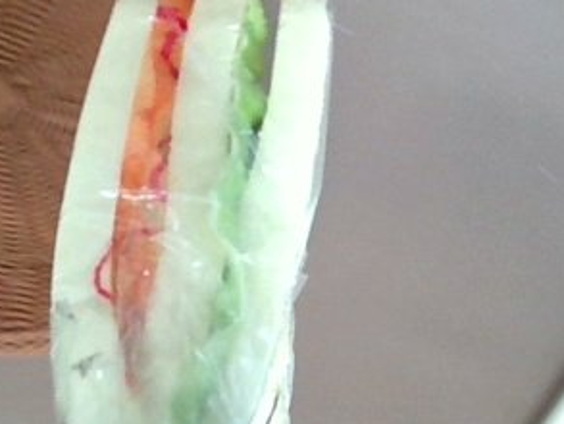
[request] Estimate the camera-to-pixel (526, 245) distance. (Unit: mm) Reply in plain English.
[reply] From the viewpoint of this photo, pixel (526, 245) is 470 millimetres away.
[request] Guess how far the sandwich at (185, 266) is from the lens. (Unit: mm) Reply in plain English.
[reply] From the lens, the sandwich at (185, 266) is about 129 millimetres away.
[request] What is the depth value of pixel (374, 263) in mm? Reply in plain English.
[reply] In camera coordinates, pixel (374, 263) has a depth of 475 millimetres.
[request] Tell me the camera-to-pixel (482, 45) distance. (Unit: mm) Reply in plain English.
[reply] Pixel (482, 45) lies at roughly 423 millimetres from the camera.
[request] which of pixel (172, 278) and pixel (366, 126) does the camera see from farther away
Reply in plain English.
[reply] Of pixel (172, 278) and pixel (366, 126), the more remote from the camera is pixel (366, 126).
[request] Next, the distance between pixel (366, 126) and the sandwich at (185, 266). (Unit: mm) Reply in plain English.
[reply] A string stretched from pixel (366, 126) to the sandwich at (185, 266) would measure 325 millimetres.
